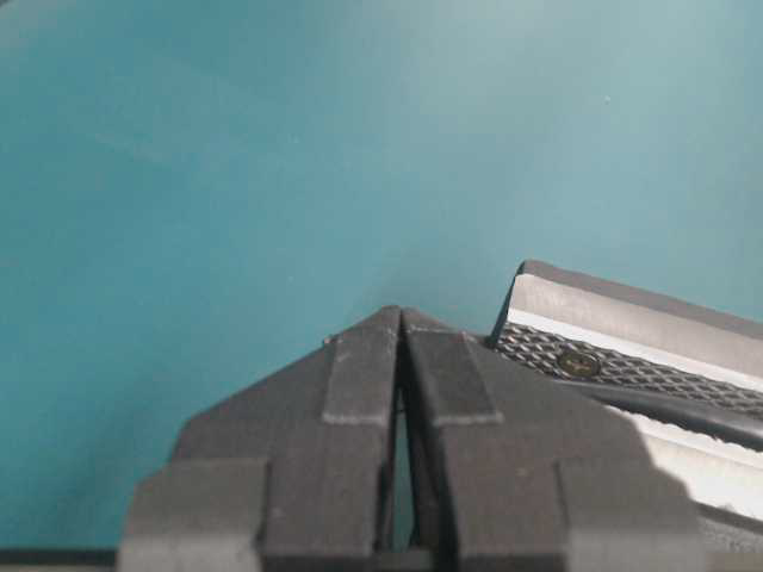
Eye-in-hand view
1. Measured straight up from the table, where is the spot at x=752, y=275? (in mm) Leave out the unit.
0
